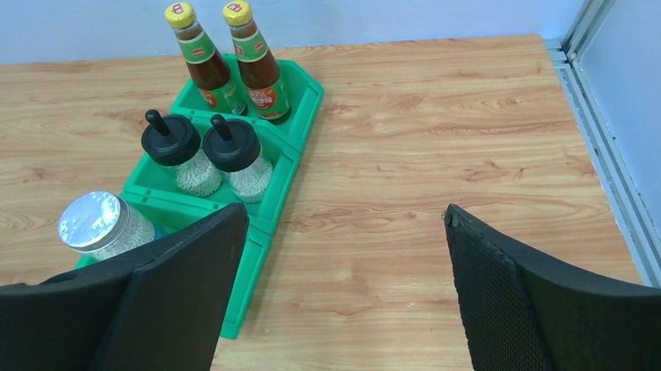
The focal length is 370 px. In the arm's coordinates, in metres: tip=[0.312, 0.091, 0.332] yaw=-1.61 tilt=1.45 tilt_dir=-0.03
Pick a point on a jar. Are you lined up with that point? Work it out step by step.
Jar: pixel (103, 229)
Spot straight below the gripper: (369, 335)
Error right in the picture ≈ -0.235 m
Error up in the picture ≈ 0.065 m
Picture right, in the arm's axes = (cos(yaw), sin(yaw)) = (cos(-1.61), sin(-1.61)) = (-0.039, -0.999)
Picture up, in the arm's axes = (-sin(yaw), cos(yaw)) = (0.999, -0.039)
Move = error right × picture right + error up × picture up = -0.235 × (-0.039, -0.999) + 0.065 × (0.999, -0.039) = (0.074, 0.232) m
Goal = tip + move = (0.312, 0.091) + (0.074, 0.232) = (0.386, 0.323) m
Length of the move = √(0.074² + 0.232²) = 0.244 m
Lined up (within 0.02 m)? 0.244 ≥ 0.02, so no
